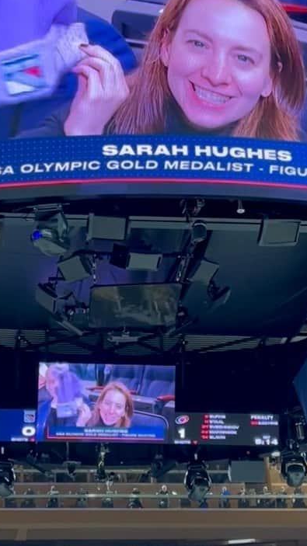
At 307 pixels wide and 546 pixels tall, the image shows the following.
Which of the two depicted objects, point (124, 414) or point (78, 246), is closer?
point (78, 246)

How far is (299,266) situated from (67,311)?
2.60m

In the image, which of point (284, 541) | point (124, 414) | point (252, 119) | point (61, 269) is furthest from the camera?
point (284, 541)

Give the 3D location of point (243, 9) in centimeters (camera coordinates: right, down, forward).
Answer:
(77, -222, 801)

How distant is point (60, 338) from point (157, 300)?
2.45 metres

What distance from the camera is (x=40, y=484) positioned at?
76.4 ft

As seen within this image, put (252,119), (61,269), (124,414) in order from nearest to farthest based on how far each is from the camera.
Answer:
1. (252,119)
2. (61,269)
3. (124,414)

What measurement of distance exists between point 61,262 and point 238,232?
182 centimetres

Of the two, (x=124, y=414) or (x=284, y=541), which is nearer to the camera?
(x=124, y=414)

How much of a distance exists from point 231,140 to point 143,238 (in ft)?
5.43

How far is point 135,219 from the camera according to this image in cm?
819

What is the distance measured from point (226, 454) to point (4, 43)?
7.56 metres

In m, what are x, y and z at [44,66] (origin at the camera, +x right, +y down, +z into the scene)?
(-0.88, -1.68, 7.68)

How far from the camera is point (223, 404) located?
12639mm

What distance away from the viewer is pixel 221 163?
7.43m

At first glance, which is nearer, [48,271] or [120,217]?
[120,217]

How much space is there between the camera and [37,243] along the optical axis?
806cm

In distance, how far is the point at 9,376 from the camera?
12390 millimetres

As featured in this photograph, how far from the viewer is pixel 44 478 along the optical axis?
2343 cm

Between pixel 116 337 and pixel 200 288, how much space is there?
1.31 metres

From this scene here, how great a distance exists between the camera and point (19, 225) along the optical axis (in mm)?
8153

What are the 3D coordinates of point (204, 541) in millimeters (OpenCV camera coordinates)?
(1355, 7275, 26946)

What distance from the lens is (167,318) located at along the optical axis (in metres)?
10.5
